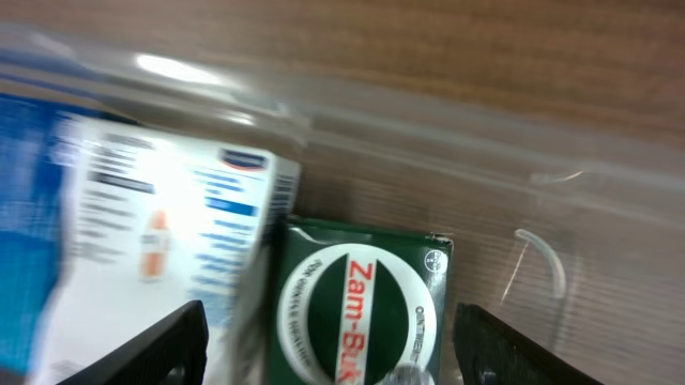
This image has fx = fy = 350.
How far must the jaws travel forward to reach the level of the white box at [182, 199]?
3.4 centimeters

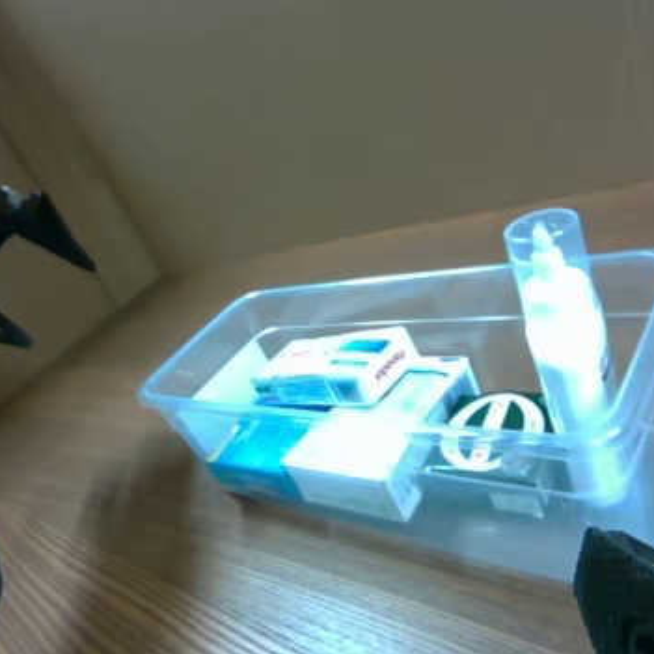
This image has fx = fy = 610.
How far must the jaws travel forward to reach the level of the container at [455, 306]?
26.5 centimeters

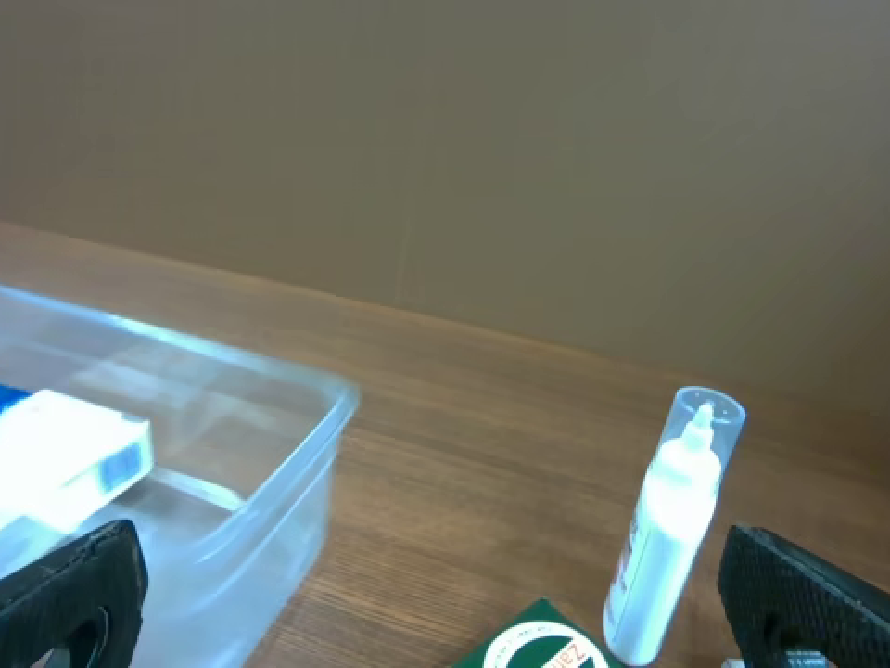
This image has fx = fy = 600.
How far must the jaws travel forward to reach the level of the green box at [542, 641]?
11.7 centimeters

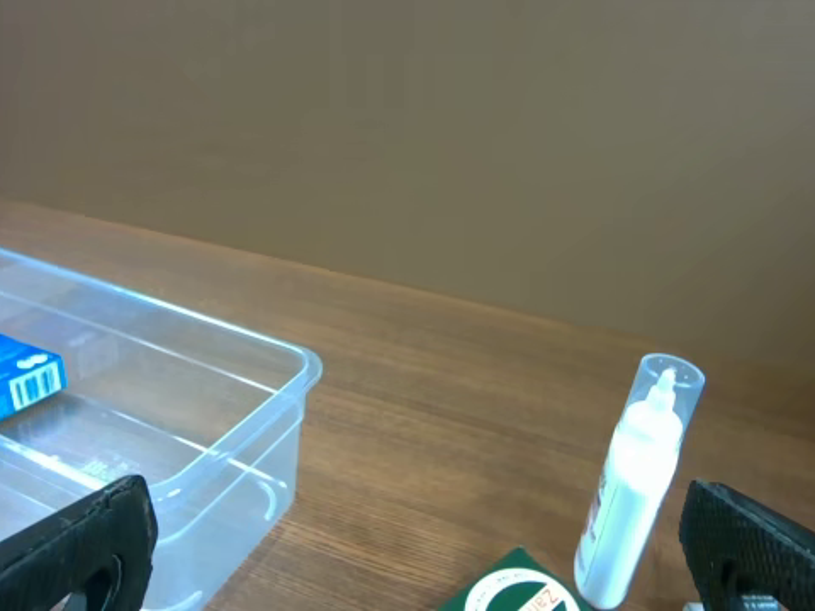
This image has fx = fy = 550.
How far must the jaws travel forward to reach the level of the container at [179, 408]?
23.6 centimeters

